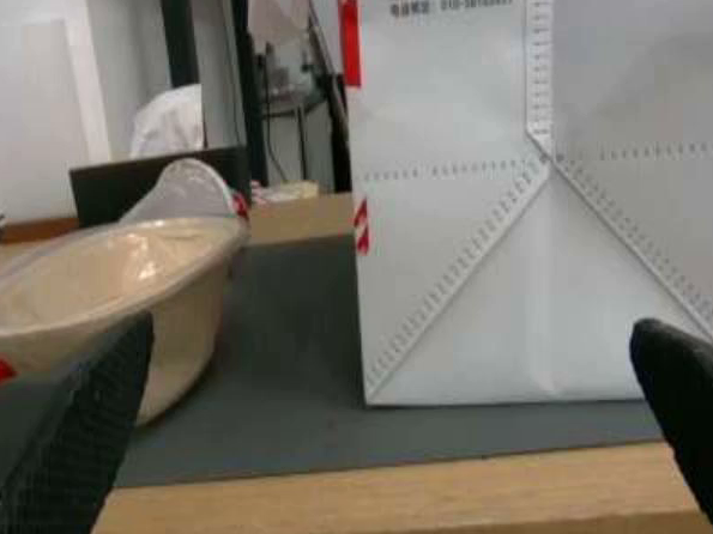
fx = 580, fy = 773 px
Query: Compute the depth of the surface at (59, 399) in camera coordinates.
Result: 8.5 centimetres
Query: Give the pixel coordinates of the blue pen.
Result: I don't see the blue pen anywhere in the frame.
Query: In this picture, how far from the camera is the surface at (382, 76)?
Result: 27.1 centimetres
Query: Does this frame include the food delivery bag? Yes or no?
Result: yes
